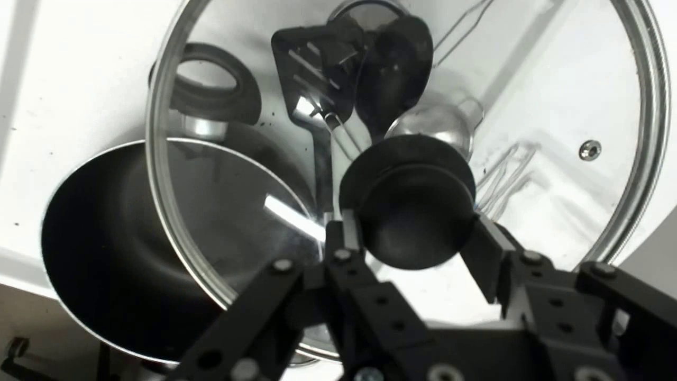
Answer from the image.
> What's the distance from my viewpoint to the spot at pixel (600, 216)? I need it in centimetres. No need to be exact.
50 centimetres
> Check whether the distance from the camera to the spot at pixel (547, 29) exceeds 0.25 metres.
yes
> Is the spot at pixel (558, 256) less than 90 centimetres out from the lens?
yes
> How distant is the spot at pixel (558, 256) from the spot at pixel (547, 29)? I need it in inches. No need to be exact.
12 inches
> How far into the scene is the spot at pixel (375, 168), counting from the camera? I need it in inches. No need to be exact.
6 inches
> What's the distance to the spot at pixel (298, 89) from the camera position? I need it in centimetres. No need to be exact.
38 centimetres
